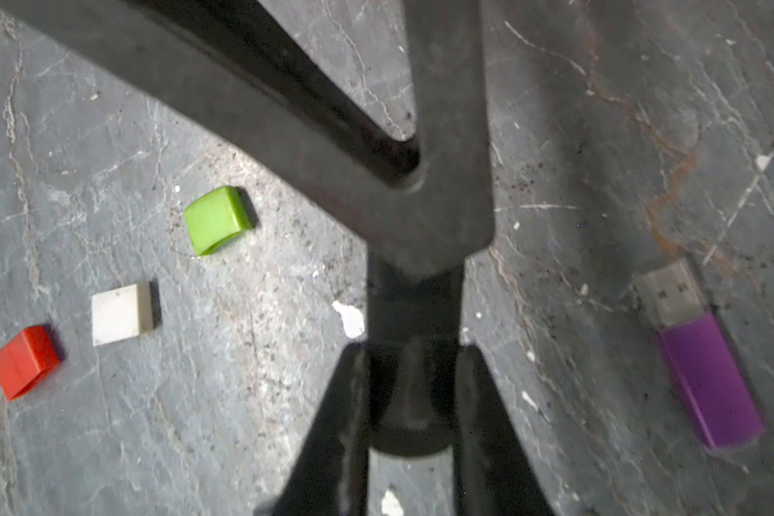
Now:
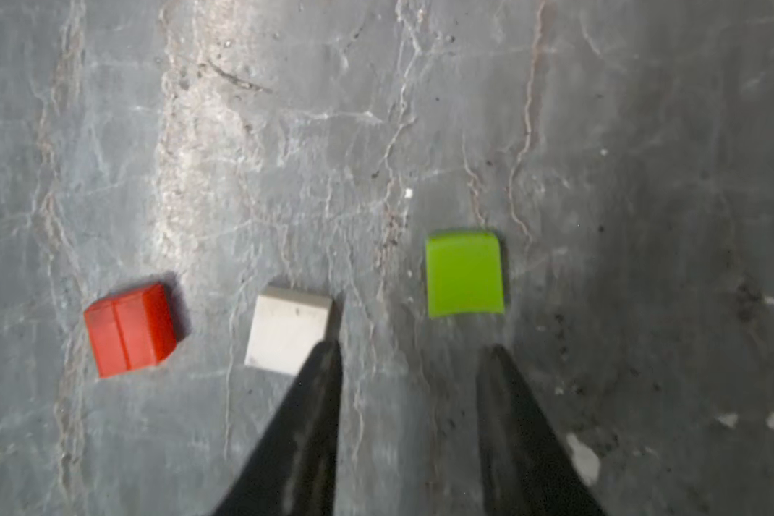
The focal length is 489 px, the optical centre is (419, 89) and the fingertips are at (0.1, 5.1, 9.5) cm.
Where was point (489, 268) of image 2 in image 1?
[224, 207]
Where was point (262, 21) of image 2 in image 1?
[67, 130]
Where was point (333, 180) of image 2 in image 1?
[130, 204]
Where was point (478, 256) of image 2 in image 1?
[215, 203]
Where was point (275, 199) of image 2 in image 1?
[99, 233]
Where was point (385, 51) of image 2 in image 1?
[139, 110]
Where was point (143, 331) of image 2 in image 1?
[29, 356]
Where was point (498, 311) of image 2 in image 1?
[248, 235]
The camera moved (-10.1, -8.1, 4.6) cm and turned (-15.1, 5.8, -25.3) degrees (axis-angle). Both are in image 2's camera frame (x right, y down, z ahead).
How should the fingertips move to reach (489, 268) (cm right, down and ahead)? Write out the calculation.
Match in image 1: (224, 207)
Lens distortion: small
Corrected for the turn = (224, 207) rotated by (15.1, -5.8, 25.3) degrees = (161, -27)
Disparity in x = 161 - 489 = -328 px
Pixels from centre = 161 - 419 = -258 px
Depth = (focal length · move right - pixels from centre · move ahead) / disparity = (489 · (-10.1) - (-258) · 4.6) / (-328) = (-4938.9 - (-1186.8)) / (-328) = -3752.1 / (-328) = 11.4 cm
Right of the camera ≈ 1.6 cm
Down from the camera ≈ 3.9 cm
From the fingertips = (right, down, depth) - fingertips = (1.6, 3.9, 11.4) - (0.1, 5.1, 9.5) = (1.5, -1.2, 1.9) cm
Is that point where the fingertips would close? no
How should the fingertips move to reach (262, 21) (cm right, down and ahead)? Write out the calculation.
Match in image 1: (67, 130)
Lens distortion: small
Corrected for the turn = (67, 130) rotated by (15.1, -5.8, 25.3) degrees = (12, -189)
Disparity in x = 12 - 262 = -250 px
Pixels from centre = 12 - 419 = -407 px
Depth = (focal length · move right - pixels from centre · move ahead) / disparity = (489 · (-10.1) - (-407) · 4.6) / (-250) = (-4938.9 - (-1872.2)) / (-250) = -3066.7 / (-250) = 12.3 cm
Right of the camera = (x - centre x) · depth / focal length = (262 - 419) · 12.3 / 489 = -3.9 cm
Down from the camera = (y - centre y) · depth / focal length = (21 - 89) · 12.3 / 489 = -1.7 cm
From the fingertips = (right, down, depth) - fingertips = (-3.9, -1.7, 12.3) - (0.1, 5.1, 9.5) = (-4.0, -6.8, 2.8) cm
Is that point where the fingertips would close? no
